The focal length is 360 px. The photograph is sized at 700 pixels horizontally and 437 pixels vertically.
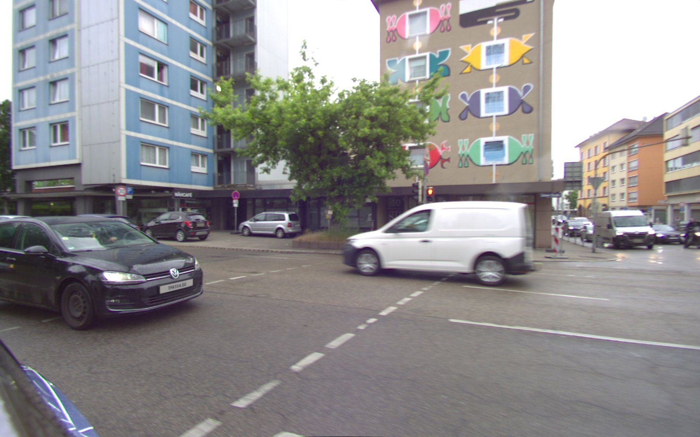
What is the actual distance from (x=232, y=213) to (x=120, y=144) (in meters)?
11.3

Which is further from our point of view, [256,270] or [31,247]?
[256,270]

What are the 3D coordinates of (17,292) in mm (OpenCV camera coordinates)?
(-4559, 1020, 5067)

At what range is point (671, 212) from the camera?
52.8m

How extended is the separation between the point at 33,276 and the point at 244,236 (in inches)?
763

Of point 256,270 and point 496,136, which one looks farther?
point 496,136

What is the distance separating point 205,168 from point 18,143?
41.5 feet

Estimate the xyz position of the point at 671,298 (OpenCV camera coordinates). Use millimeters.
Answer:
(5840, 1413, 6493)

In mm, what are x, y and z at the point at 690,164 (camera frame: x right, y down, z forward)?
(45518, -6753, 47816)

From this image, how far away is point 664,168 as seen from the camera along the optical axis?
61.6m

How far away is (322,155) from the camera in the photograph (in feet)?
55.1

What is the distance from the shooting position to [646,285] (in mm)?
7882

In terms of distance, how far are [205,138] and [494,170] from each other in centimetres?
2094

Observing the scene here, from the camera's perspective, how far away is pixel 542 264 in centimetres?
713

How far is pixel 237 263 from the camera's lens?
11.3 metres

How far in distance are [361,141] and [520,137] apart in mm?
10553

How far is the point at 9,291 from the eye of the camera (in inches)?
203

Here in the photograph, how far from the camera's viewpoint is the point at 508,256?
7.39 metres

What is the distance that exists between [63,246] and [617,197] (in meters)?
87.8

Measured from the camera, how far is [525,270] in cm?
726

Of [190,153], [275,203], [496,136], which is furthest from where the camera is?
[275,203]

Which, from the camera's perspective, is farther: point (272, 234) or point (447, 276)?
point (272, 234)

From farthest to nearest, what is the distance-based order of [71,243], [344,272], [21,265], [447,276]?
[344,272], [447,276], [71,243], [21,265]
